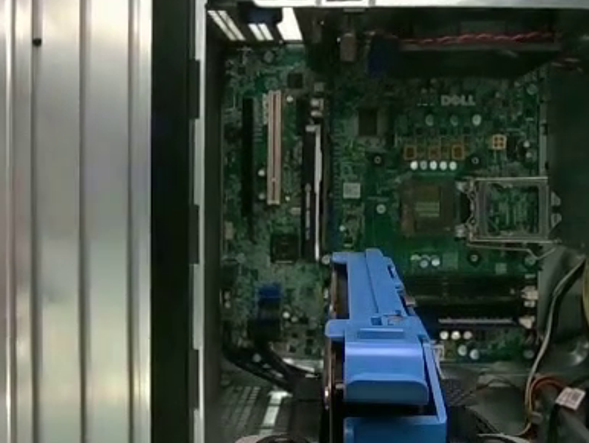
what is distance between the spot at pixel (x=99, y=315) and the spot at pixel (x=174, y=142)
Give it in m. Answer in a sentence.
The real-world distance between the spot at pixel (x=99, y=315) and the spot at pixel (x=174, y=142) is approximately 0.247 m.

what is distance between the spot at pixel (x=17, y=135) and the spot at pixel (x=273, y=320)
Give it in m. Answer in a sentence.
The real-world distance between the spot at pixel (x=17, y=135) and the spot at pixel (x=273, y=320) is approximately 0.259 m.

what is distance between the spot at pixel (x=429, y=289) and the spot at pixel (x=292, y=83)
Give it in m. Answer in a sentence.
The real-world distance between the spot at pixel (x=429, y=289) and the spot at pixel (x=292, y=83) is approximately 0.190 m.

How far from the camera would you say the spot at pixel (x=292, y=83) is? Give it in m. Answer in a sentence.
Looking through the camera, the spot at pixel (x=292, y=83) is about 0.463 m away.

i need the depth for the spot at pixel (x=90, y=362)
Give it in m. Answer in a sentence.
Seen from the camera, the spot at pixel (x=90, y=362) lies at a depth of 0.519 m.

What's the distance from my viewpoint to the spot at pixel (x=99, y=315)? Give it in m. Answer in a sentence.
The distance between the lens and the spot at pixel (x=99, y=315) is 0.513 m.

